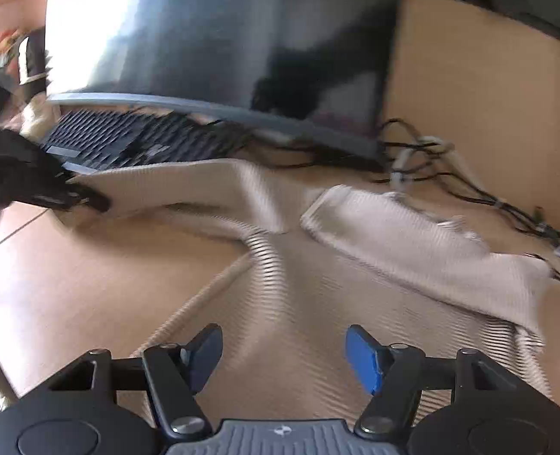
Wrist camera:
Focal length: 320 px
**Question:** Depth check: is the dark monitor @ (213,41) in front of the spot at pixel (533,330) from the camera's point of view?
**Answer:** no

**Question:** From the camera, how far is the spot at pixel (66,33)?
**Answer:** 44 cm

**Question:** Depth reading at the spot at pixel (260,59)?
**Answer:** 30 cm

**Question:** checking depth order, the spot at pixel (389,395) or the spot at pixel (478,201) nearer the camera?
**Answer:** the spot at pixel (389,395)

**Question:** The dark monitor @ (213,41) from the spot at pixel (389,395), distance?
**Answer:** 37 cm

